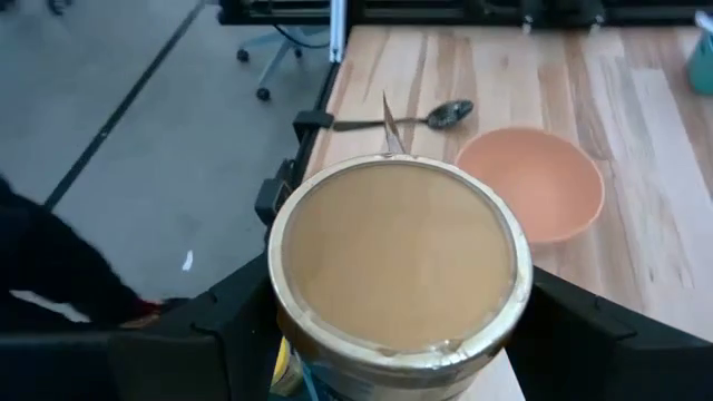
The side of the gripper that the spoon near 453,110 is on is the right.
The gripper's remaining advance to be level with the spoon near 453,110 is 42.6 cm.
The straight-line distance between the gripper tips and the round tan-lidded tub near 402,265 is 2.7 cm.
